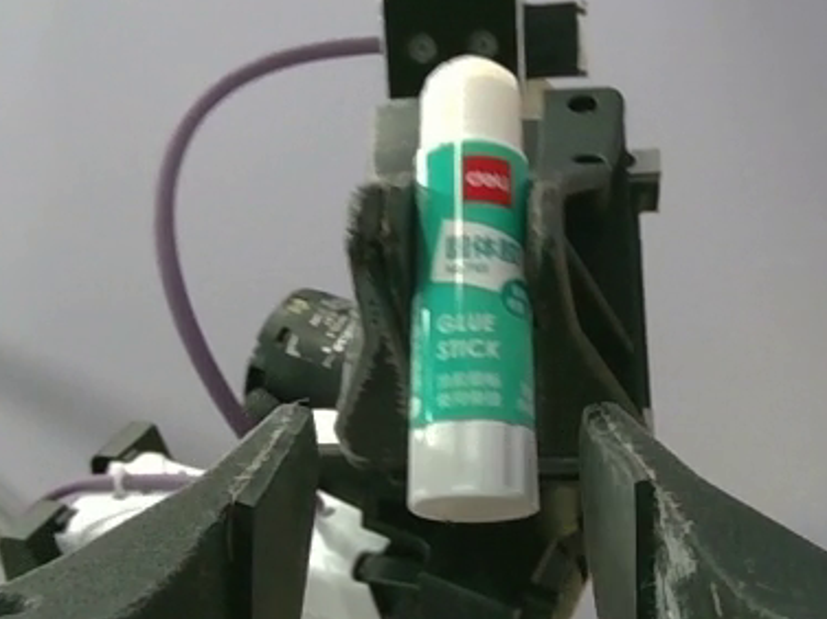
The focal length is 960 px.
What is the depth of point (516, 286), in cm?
14.8
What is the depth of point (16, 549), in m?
0.43
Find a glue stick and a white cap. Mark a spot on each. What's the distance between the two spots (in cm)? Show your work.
Glue stick: pixel (470, 330), depth ≈ 14.2 cm
White cap: pixel (470, 91), depth ≈ 16.4 cm
Offset across the image ≈ 4.1 cm
Depth offset = 16.4 − 14.2 = 2.2 cm
Straight-line distance = √(offset across the image² + depth offset²) = √(4.1² + 2.2²) = 4.7 cm
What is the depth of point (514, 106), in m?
0.17
